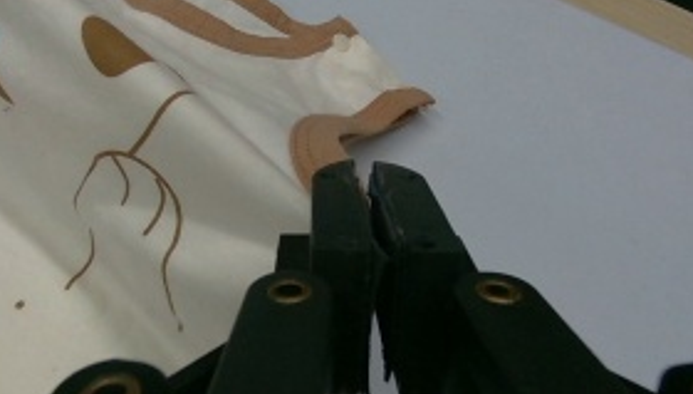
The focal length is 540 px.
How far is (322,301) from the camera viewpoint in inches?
2.75

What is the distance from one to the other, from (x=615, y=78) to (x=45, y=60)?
0.819 ft

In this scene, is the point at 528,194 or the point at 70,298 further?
the point at 528,194

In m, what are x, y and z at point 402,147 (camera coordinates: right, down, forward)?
(0.023, -0.020, 0.222)

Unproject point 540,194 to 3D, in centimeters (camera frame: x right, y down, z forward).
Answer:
(7.6, -0.1, 21.7)

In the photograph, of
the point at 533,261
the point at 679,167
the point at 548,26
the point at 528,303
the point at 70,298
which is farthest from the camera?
the point at 548,26

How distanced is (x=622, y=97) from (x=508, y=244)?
112mm

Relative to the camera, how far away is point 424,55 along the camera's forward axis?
0.259 metres

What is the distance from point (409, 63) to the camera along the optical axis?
0.833 feet

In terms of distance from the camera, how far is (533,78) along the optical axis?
25.8 centimetres

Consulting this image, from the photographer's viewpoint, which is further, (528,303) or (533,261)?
(533,261)

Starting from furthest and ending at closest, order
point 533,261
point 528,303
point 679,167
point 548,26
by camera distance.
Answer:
1. point 548,26
2. point 679,167
3. point 533,261
4. point 528,303

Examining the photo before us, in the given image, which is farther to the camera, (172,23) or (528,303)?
(172,23)

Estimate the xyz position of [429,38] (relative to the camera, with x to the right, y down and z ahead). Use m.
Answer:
(0.041, -0.079, 0.267)

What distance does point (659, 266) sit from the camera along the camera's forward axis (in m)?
0.204

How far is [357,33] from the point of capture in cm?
25.7

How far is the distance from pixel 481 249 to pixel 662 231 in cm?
7.5

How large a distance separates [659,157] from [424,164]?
0.106 metres

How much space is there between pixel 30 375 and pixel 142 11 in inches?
6.53

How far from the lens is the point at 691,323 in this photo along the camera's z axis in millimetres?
192

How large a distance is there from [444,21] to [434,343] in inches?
9.04

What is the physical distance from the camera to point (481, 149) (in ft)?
0.744

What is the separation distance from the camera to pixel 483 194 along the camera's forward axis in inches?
8.37
